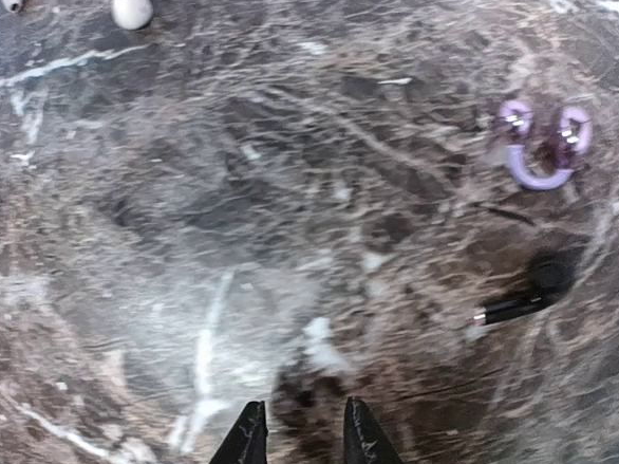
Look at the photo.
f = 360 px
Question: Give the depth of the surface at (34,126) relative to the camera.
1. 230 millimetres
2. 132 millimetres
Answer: 2. 132 millimetres

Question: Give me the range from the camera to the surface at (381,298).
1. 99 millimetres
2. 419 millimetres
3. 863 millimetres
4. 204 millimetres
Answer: 1. 99 millimetres

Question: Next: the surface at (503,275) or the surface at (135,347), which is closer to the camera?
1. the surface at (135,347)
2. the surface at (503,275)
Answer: 2. the surface at (503,275)

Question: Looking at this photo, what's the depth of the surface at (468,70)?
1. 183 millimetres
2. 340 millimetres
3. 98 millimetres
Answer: 3. 98 millimetres

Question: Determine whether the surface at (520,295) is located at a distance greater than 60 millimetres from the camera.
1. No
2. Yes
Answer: 2. Yes

